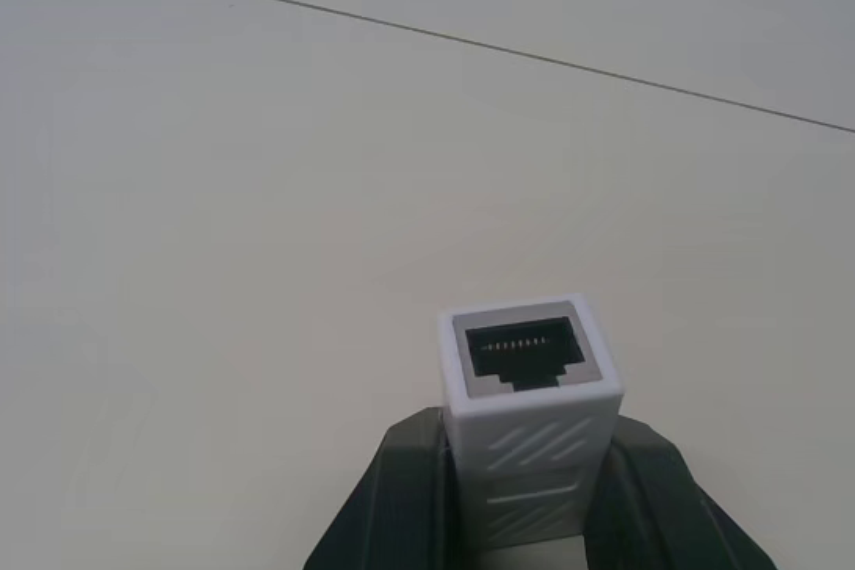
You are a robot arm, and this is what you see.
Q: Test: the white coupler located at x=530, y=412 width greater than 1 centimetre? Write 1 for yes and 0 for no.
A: 1
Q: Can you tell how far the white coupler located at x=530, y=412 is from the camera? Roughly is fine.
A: About 0.07 metres.
